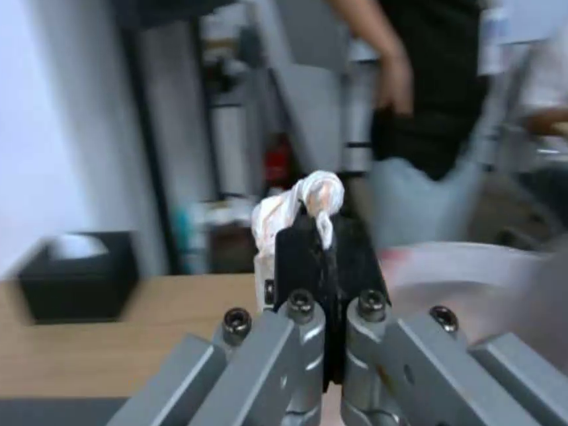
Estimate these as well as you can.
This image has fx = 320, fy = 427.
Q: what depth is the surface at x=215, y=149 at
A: About 132.6 centimetres.
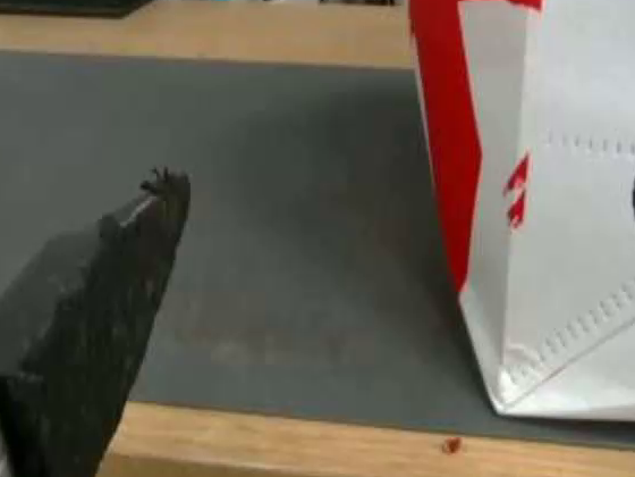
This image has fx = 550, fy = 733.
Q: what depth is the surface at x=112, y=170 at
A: About 44.4 centimetres.
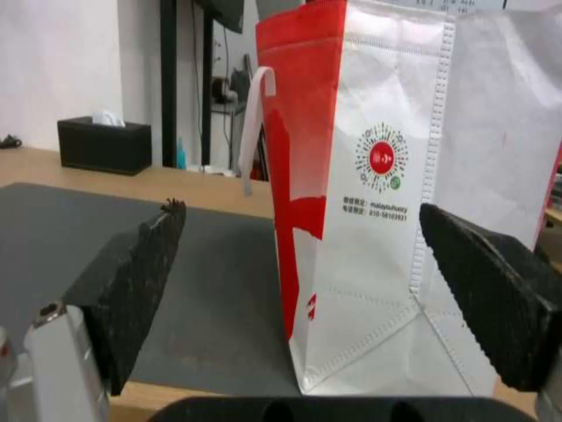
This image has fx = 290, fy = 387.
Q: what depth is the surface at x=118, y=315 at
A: About 8.9 centimetres.
